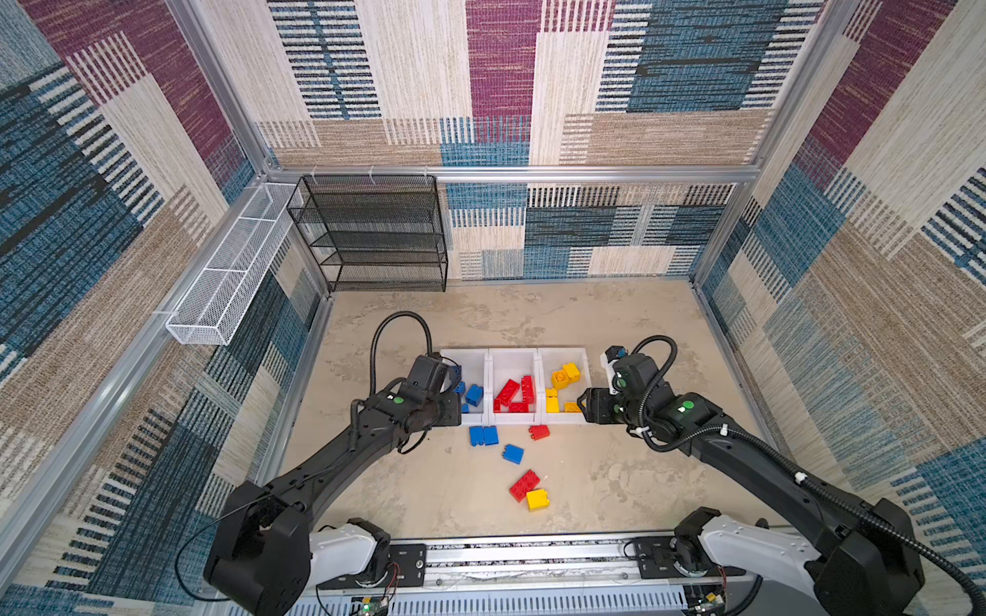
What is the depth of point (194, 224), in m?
0.741
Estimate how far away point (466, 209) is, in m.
1.070
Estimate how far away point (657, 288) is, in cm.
122.7
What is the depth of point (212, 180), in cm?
78.7
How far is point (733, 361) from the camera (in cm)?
109.2
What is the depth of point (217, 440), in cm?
79.1
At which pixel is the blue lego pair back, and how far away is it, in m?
(486, 436), 0.899 m
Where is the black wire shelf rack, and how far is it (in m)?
(366, 232), 1.115 m
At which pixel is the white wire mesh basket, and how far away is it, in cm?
(212, 310), 71.3 cm
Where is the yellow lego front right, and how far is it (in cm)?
(538, 498), 80.6 cm
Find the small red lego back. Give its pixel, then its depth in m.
(537, 432), 0.907 m
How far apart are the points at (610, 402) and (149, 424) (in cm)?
78.4
